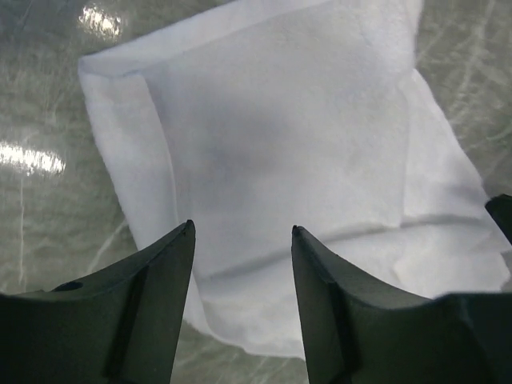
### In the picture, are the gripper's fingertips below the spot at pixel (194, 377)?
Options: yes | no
no

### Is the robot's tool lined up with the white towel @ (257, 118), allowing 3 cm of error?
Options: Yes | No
Yes

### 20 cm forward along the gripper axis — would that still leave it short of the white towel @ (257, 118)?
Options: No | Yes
No

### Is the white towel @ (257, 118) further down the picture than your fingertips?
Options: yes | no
no

